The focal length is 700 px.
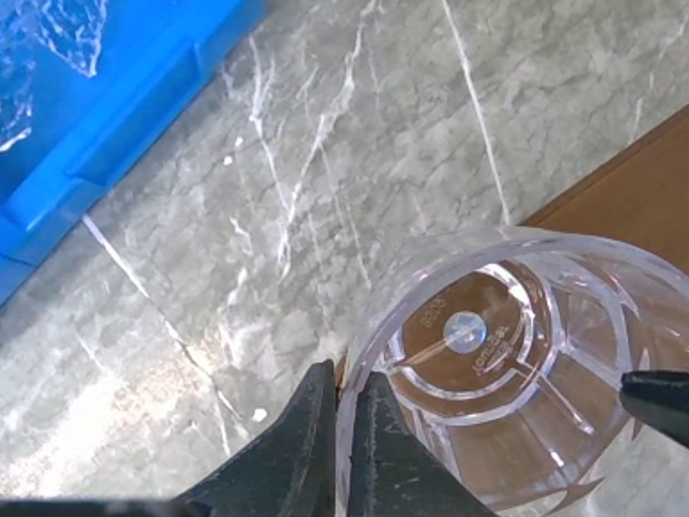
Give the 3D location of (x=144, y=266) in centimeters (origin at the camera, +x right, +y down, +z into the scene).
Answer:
(-9.4, 0.4, 33.6)

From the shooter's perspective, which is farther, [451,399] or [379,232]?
[379,232]

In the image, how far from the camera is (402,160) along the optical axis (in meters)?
0.35

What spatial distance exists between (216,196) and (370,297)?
8.8cm

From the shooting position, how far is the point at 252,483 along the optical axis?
0.09 metres

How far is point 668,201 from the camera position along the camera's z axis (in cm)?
32.2

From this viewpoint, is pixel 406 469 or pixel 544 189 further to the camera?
pixel 544 189

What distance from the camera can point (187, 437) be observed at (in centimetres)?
32.6

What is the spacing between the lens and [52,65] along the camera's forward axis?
34.2cm

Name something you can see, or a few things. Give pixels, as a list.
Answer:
- clear plastic cup [549, 368]

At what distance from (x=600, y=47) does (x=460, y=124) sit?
0.09 meters

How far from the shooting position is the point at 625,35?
1.181 ft

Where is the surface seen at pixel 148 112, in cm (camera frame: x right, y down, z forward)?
(-8.2, -6.1, 30.2)

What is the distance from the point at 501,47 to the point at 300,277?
15.4 centimetres

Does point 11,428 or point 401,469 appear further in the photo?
point 11,428

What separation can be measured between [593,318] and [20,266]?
0.23 meters

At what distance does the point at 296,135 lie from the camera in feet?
1.14

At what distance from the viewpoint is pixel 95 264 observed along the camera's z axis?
1.100ft
